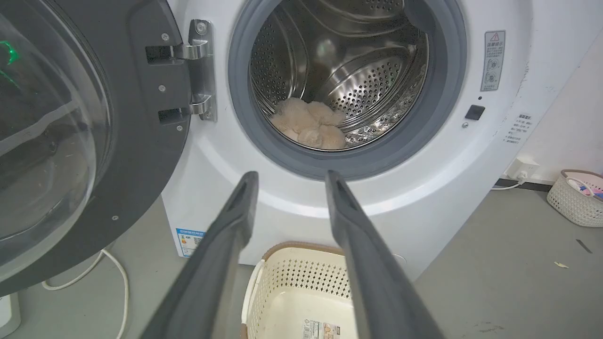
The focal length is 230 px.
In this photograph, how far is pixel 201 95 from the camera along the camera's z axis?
1.133 ft

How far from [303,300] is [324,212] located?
24.5 centimetres

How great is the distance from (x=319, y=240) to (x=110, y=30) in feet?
1.552

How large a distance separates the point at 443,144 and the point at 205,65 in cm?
39.5

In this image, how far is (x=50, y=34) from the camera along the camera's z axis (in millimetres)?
188

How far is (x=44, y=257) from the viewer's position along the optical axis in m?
0.272

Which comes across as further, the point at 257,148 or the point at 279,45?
the point at 279,45

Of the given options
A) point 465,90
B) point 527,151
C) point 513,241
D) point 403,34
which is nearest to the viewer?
point 465,90

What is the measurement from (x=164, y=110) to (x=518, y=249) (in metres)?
1.117

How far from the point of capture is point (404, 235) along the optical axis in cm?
48.0

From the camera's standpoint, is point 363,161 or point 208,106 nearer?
point 208,106

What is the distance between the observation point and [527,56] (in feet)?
0.926

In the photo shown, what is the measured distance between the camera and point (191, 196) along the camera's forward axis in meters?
0.448

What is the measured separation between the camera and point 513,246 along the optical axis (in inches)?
30.30

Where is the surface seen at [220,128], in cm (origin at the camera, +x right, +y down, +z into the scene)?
(-12.9, -5.9, 38.5)

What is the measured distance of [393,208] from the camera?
44.0 cm

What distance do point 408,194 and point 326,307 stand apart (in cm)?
33.1

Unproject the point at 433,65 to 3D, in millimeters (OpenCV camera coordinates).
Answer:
(210, -151, 346)

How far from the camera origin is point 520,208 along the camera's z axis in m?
0.946

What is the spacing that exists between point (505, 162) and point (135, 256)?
32.74 inches

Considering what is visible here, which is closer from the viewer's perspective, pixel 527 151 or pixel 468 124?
pixel 468 124

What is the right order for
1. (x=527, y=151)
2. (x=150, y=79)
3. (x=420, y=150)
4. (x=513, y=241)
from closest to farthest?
(x=150, y=79) < (x=420, y=150) < (x=513, y=241) < (x=527, y=151)

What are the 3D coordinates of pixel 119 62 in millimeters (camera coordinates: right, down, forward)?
(-184, -105, 234)
